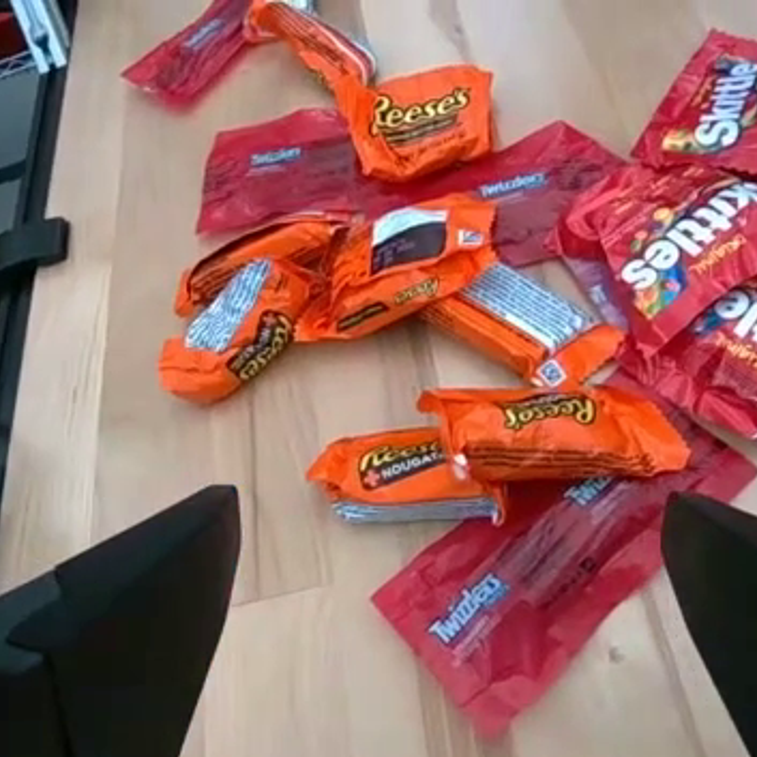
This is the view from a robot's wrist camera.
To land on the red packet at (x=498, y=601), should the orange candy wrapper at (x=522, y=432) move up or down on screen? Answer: down
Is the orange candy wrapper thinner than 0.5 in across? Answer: no
